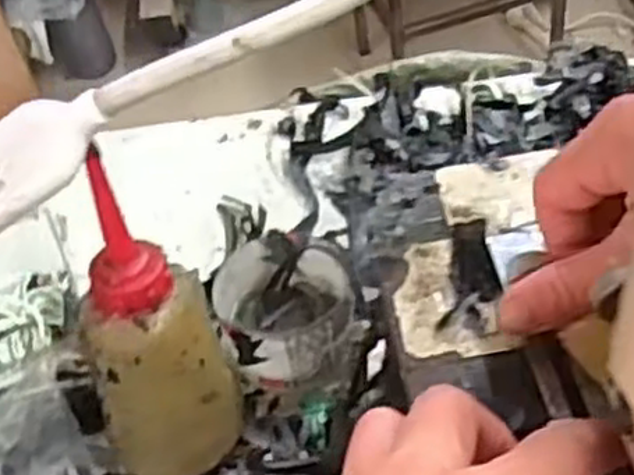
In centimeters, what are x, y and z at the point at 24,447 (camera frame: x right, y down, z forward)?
(-13.9, 10.0, 46.8)

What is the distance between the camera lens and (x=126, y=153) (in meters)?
0.608

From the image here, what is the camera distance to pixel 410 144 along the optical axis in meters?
0.566

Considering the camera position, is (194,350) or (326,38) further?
(326,38)

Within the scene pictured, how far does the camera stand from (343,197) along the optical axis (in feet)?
1.872

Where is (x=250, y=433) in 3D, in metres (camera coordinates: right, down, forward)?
(-0.032, 0.095, 0.469)

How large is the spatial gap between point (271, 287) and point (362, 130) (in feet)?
0.427

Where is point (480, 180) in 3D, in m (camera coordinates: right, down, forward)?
(0.066, -0.023, 0.383)

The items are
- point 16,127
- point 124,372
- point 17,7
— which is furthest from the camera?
point 17,7

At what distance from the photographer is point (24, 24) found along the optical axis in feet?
5.420

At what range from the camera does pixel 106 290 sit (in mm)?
393

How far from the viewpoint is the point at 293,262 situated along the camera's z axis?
0.510 metres

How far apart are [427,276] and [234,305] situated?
164 mm

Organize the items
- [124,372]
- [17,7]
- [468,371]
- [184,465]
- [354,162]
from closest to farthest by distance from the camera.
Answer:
[468,371] < [124,372] < [184,465] < [354,162] < [17,7]

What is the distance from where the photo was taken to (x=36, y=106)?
290 millimetres

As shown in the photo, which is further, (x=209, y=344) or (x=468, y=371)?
(x=209, y=344)

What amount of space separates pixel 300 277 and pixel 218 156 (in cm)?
12.2

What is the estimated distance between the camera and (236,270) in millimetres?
497

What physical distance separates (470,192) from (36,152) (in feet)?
0.561

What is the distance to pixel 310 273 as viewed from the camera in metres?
0.518

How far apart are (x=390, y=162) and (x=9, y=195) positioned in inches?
12.09

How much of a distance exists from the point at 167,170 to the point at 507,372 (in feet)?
1.068

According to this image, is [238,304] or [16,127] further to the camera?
[238,304]
